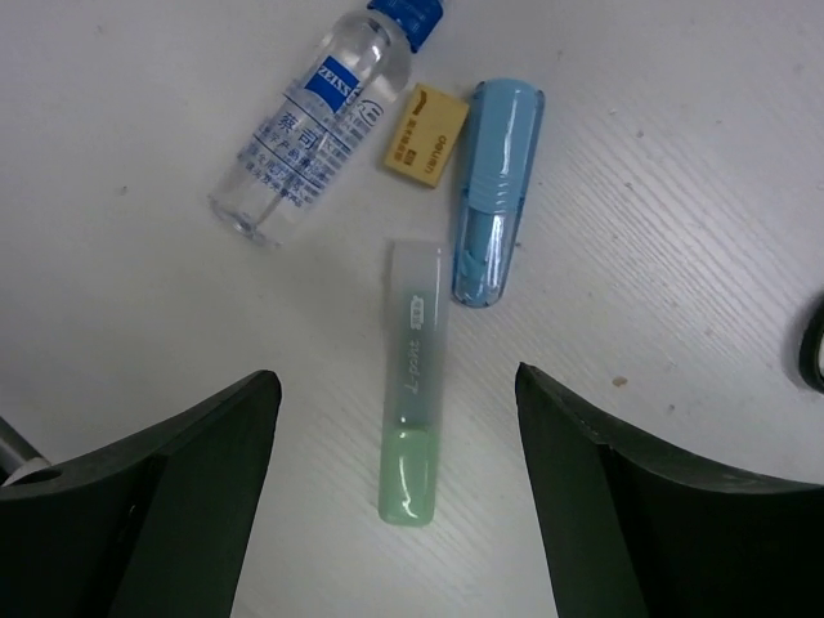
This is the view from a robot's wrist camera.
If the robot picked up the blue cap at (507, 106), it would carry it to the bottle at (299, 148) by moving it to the left in the frame.
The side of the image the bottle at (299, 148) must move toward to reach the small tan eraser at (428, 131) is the right.
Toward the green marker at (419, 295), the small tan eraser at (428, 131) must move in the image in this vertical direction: down.
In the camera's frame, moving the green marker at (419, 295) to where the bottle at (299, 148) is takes 4.1 cm to the left, 5.0 cm up and 2.3 cm back.
